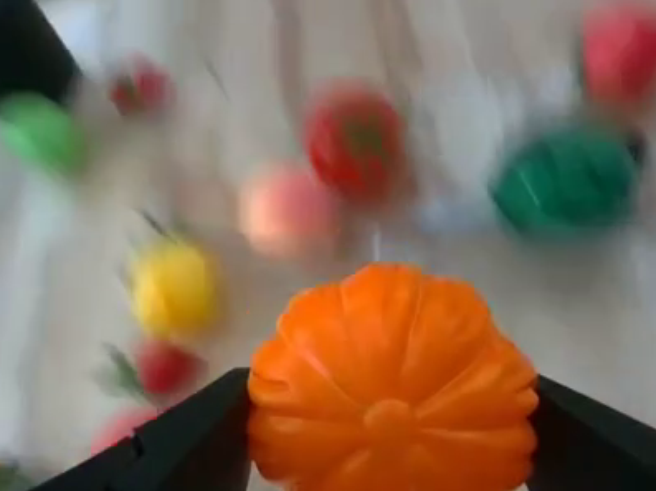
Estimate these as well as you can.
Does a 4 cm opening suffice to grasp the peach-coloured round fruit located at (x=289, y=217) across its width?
No

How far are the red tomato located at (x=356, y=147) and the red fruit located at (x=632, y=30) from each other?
Straight line: 14.3 cm.

